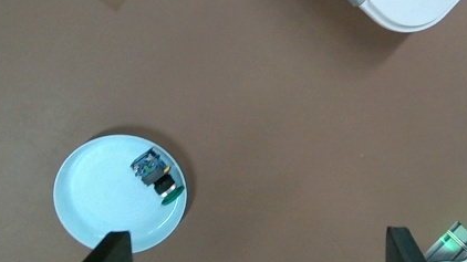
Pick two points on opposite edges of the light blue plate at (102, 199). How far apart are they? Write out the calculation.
Actual size: about 18.6 cm
Edges: (54, 187), (186, 197)
Size in the image = sqrt((186 - 54)^2 + (197 - 187)^2) = 132 px
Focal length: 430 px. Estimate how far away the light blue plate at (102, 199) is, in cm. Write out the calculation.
Distance from the camera = focal length * actual size / size in the image = 430 * 18.6 / 132 = 60.6 cm
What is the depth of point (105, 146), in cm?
61.6
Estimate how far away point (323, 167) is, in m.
0.67
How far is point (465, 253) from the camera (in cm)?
73.4
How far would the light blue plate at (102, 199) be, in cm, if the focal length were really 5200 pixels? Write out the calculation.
Distance from the camera = focal length * actual size / size in the image = 5200 * 18.6 / 132 = 732.7 cm
